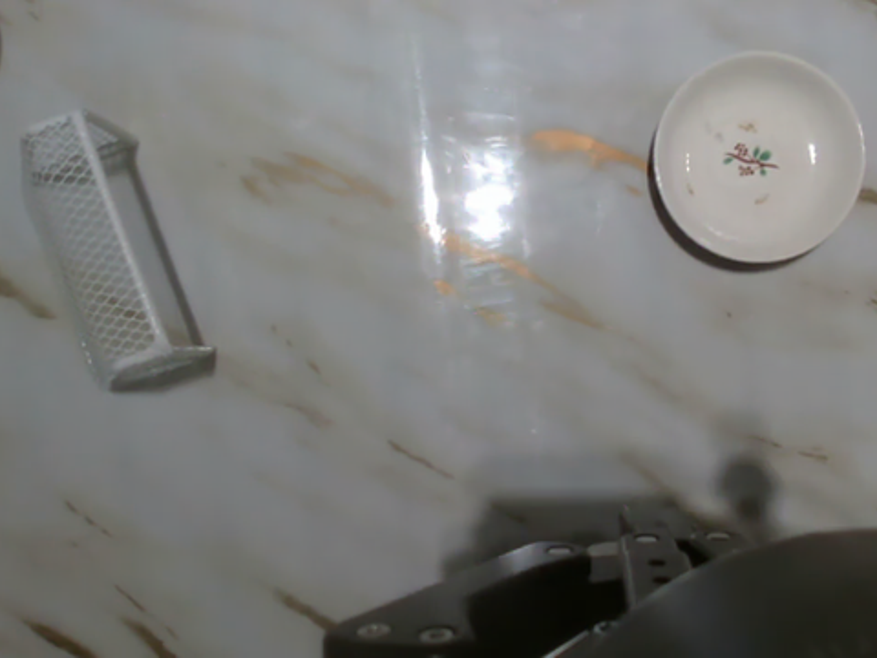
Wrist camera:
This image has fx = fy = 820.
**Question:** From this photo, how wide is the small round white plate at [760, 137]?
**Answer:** 0.103 m

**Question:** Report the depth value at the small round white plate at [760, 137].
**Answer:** 0.420 m

